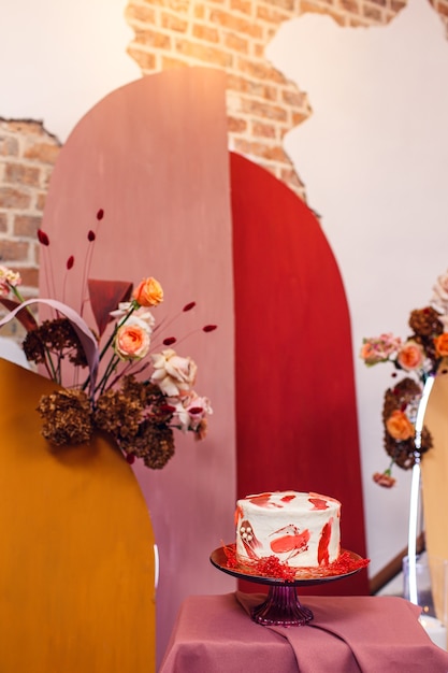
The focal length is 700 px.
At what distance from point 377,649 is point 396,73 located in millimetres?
2203

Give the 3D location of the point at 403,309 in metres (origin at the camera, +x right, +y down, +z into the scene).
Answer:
(0.67, -0.10, 2.61)

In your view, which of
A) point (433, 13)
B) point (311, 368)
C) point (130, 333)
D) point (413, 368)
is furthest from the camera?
point (433, 13)

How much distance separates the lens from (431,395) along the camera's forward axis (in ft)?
6.54

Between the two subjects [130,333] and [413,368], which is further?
[413,368]

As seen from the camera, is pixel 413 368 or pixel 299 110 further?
pixel 299 110

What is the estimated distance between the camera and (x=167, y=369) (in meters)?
1.54

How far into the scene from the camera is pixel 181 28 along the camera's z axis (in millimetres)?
2320

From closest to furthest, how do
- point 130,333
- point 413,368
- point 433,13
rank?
1. point 130,333
2. point 413,368
3. point 433,13

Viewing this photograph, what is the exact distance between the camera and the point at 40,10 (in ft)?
6.82

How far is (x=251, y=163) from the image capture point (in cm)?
231

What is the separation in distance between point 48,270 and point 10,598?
2.64 feet

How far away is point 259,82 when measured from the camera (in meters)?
2.46

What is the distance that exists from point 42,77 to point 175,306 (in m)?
0.78

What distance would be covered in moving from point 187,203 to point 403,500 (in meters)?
1.32

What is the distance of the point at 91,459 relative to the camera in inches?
61.2

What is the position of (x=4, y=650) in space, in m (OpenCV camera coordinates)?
(-0.45, 0.65, 1.44)

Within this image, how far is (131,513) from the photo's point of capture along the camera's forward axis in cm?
157

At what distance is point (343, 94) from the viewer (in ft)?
8.52

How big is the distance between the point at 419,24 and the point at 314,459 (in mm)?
1778

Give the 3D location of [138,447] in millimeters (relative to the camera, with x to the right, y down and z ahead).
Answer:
(-192, 248, 1550)

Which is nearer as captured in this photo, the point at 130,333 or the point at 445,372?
the point at 130,333

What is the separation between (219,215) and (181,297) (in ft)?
1.02
